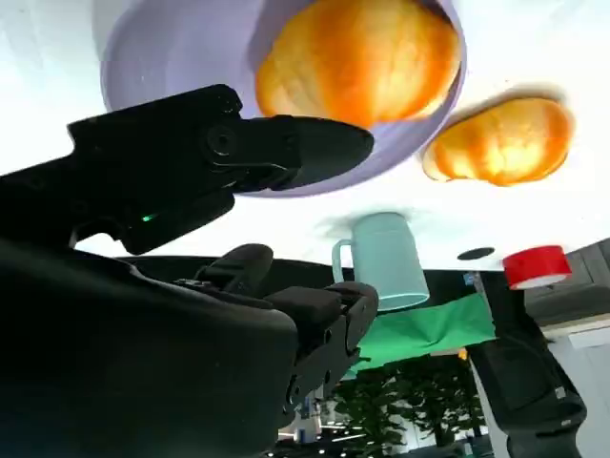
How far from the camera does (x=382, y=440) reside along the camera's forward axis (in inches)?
145.49

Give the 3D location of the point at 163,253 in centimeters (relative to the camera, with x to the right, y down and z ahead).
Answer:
(-16.7, 2.4, 43.9)

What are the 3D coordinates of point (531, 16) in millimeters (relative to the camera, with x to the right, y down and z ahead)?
(122, -117, 200)

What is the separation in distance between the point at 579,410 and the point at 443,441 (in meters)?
2.929

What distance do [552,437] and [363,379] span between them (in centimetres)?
292.9

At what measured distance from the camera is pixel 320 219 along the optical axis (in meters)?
0.416

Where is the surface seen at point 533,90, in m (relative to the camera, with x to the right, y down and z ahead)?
(0.156, -0.098, 0.253)

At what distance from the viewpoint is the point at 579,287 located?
1500mm

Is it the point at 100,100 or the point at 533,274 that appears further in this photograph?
the point at 533,274

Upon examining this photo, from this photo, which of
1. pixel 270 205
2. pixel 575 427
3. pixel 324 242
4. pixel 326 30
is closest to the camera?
pixel 326 30

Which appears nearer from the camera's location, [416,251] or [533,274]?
[416,251]

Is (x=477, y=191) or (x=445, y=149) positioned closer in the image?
(x=445, y=149)

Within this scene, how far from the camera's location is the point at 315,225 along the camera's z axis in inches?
16.81

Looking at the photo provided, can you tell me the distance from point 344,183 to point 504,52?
13.6 centimetres

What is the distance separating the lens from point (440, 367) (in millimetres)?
3703

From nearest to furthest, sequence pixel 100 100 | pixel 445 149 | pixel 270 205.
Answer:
pixel 100 100 → pixel 445 149 → pixel 270 205

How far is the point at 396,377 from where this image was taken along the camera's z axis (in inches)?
148.64

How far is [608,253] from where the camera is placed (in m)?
1.457

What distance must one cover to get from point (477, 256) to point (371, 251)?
0.925 feet

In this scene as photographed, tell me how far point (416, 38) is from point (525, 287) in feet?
1.949

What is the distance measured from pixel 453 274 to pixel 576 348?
1047 mm

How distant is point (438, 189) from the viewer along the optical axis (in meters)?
0.378

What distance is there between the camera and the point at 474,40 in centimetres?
21.2
